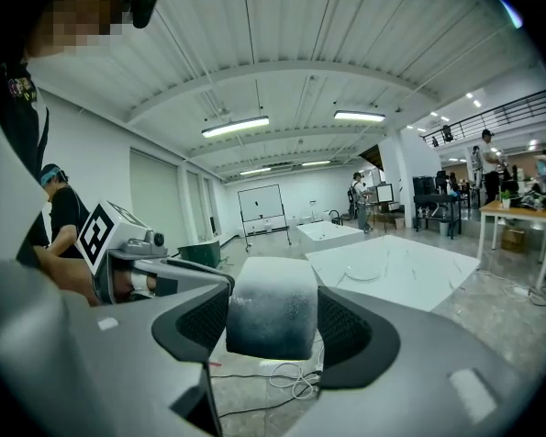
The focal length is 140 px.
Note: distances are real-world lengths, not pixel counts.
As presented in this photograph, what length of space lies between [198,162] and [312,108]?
11.431 feet

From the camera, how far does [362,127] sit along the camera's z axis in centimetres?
312.0

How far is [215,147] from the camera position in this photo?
3.203 metres

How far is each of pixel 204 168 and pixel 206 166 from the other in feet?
0.409

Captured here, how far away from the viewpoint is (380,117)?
2.061 m

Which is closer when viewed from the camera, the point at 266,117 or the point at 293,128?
the point at 266,117

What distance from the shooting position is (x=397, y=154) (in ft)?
9.516

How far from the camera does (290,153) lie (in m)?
4.806

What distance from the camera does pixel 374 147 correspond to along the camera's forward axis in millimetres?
4256

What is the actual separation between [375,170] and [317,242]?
5.902 m

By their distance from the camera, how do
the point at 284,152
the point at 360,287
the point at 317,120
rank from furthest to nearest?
the point at 284,152, the point at 317,120, the point at 360,287

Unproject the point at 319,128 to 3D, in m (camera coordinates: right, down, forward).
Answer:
(1.216, -2.355, 3.160)

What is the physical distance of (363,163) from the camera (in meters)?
5.052

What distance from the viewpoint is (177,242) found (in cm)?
289.6

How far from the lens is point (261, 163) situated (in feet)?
16.028

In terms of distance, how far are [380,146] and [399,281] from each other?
541.7cm

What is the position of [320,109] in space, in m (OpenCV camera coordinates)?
(0.986, -2.284, 2.375)

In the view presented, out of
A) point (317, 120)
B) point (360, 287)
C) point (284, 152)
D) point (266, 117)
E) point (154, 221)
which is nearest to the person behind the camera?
point (360, 287)

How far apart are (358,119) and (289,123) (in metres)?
1.808

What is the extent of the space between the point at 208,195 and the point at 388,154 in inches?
259.06

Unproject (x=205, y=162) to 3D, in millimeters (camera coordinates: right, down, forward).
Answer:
(-2251, -1870, 4159)

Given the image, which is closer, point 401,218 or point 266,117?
point 266,117

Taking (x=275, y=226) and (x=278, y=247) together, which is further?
(x=275, y=226)
